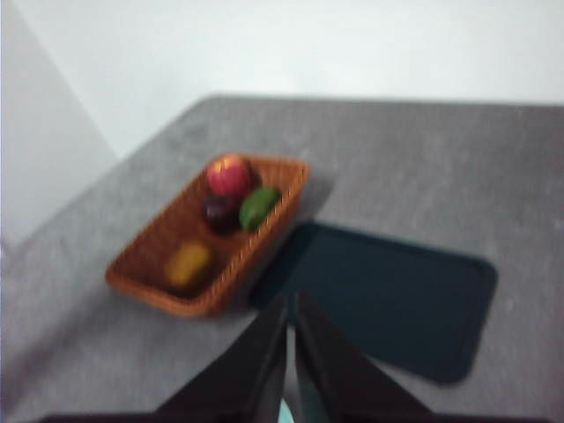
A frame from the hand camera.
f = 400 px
> For the log: distance between the orange-brown fruit at [187, 263] and the spot at [363, 237]?
238 millimetres
> For the log: distance between the basket at [151, 280] and the spot at [5, 367]?
223 millimetres
> For the log: distance between the spot at [231, 20] and the spot at [526, 185]?
658 millimetres
> For the log: distance between the spot at [226, 159] and the spot at [117, 280]?
241 millimetres
